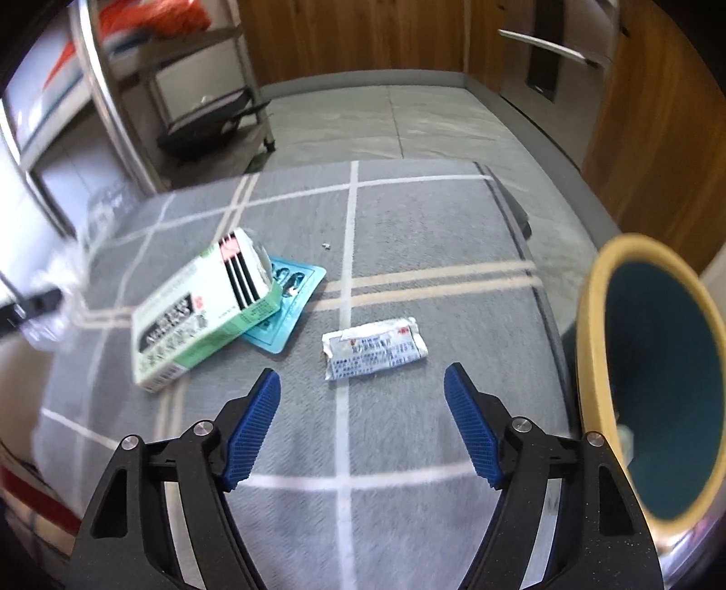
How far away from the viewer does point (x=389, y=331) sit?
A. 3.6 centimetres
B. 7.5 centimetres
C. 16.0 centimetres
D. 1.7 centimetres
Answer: C
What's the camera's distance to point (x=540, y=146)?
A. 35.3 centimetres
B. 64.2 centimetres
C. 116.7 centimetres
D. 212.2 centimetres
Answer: B
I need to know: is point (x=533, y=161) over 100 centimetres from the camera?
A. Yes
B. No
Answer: B
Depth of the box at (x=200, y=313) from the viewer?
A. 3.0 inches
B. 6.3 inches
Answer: B
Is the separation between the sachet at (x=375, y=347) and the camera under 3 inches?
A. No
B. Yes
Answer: A
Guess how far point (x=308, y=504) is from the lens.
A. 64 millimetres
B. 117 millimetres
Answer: B
